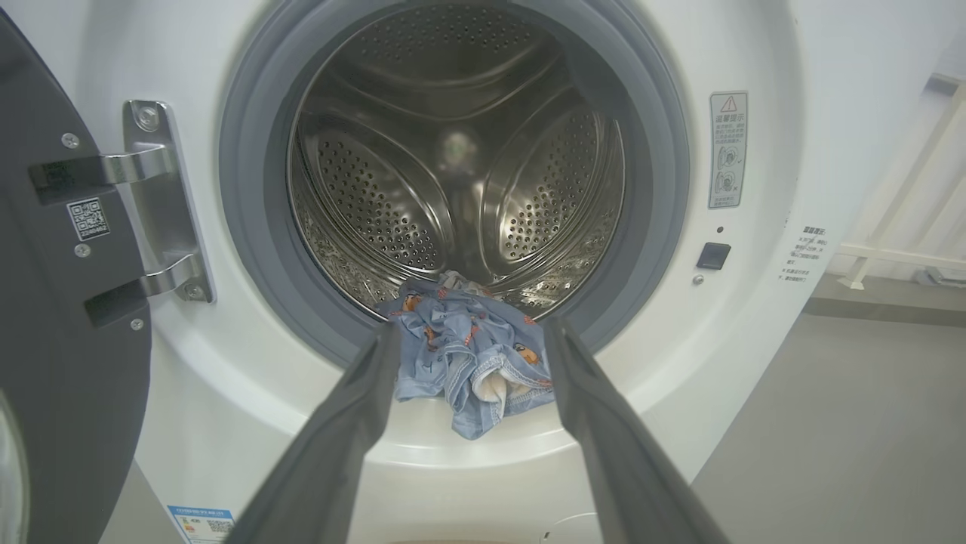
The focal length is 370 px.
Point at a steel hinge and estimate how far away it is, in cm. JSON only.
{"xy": [142, 168], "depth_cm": 21.4}
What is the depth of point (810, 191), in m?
0.236
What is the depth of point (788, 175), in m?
0.239
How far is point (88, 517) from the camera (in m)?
0.208
